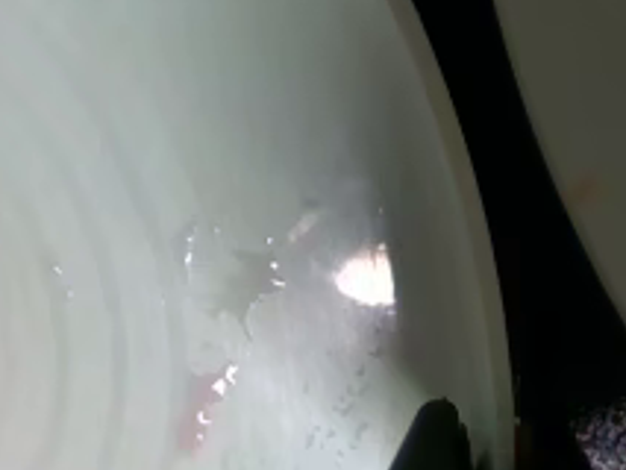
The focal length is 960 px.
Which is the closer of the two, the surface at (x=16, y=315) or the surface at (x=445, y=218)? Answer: surface at (x=445, y=218)
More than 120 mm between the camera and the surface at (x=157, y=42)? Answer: no
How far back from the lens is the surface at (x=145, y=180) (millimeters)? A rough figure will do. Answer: 99
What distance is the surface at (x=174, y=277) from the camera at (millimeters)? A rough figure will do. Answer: 102
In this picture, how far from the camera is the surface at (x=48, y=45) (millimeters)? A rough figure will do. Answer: 98
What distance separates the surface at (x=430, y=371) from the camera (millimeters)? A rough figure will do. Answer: 95
